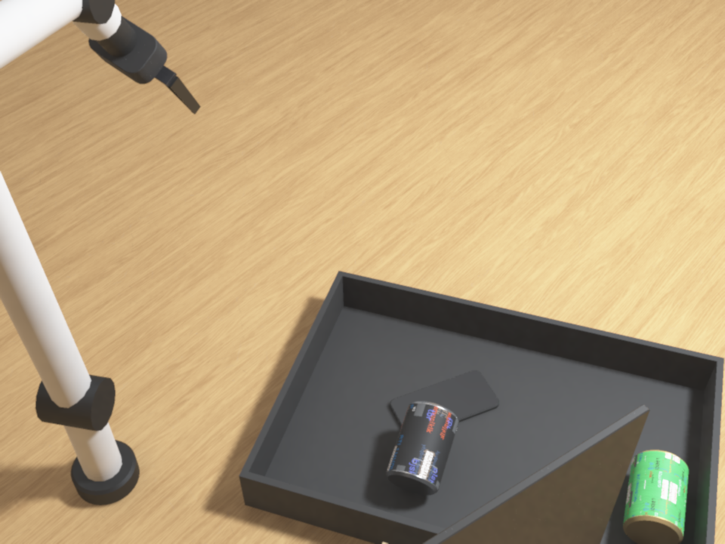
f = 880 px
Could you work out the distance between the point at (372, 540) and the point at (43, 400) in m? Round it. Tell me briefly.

~0.5m

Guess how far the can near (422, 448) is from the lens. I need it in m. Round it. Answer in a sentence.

The depth is 1.2m.

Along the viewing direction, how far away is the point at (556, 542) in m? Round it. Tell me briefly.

Estimated at 0.9m.

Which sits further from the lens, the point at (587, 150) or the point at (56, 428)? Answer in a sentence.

It's the point at (587, 150).

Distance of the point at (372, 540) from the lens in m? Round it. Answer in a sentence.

Its depth is about 1.2m.

